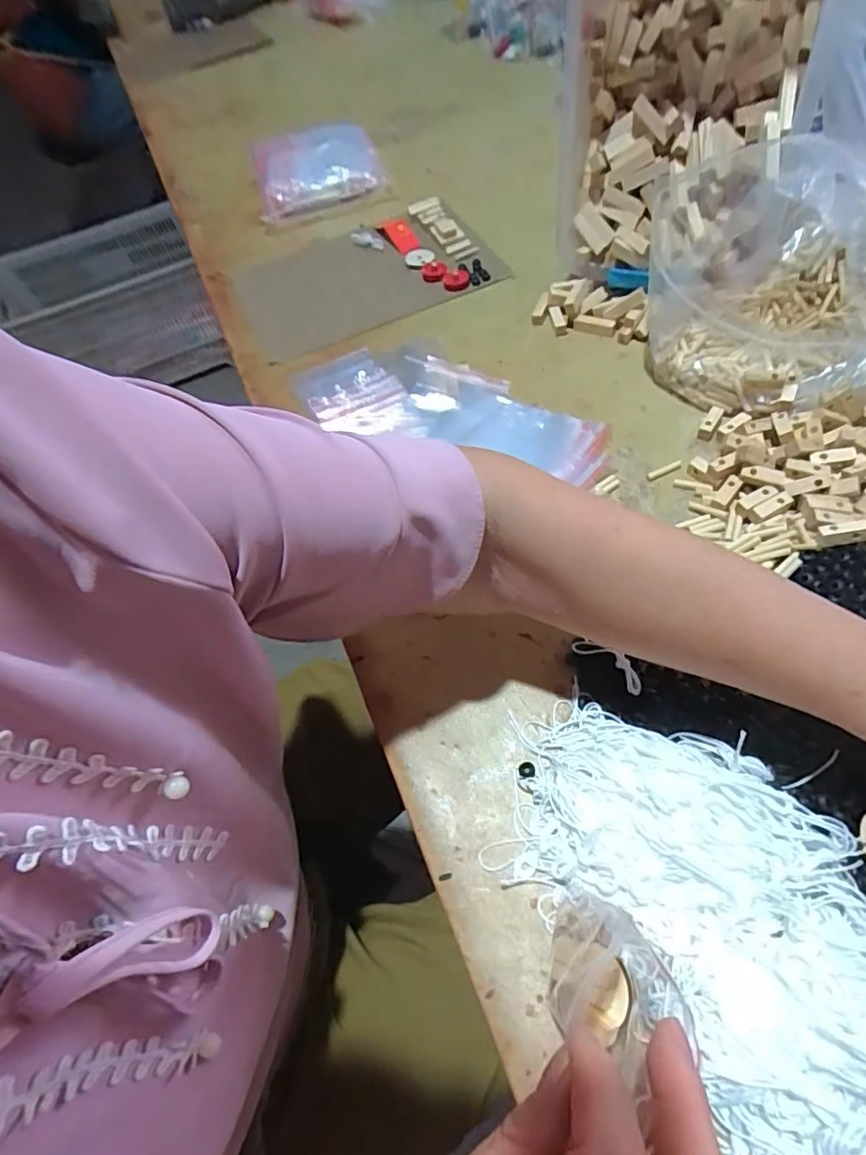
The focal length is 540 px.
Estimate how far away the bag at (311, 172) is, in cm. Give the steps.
Edge pixels: (257, 184), (376, 151)
True size: about 16.7 cm
Apparent size = sqrt((376 - 257)^2 + (184 - 151)^2) = 123 px
Depth = focal length * true size / apparent size = 540 * 16.7 / 123 = 73.3 cm
